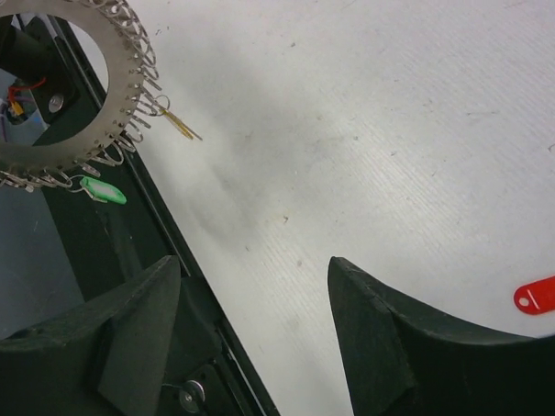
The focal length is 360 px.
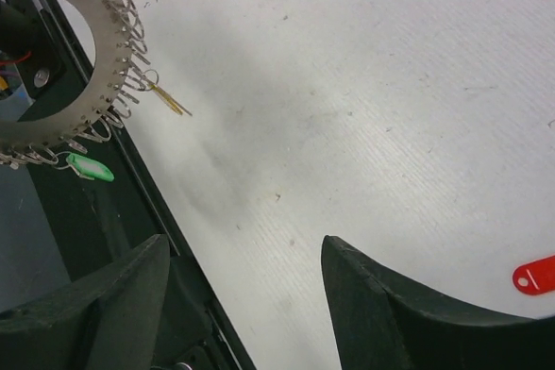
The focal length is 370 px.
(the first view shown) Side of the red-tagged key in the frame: right.
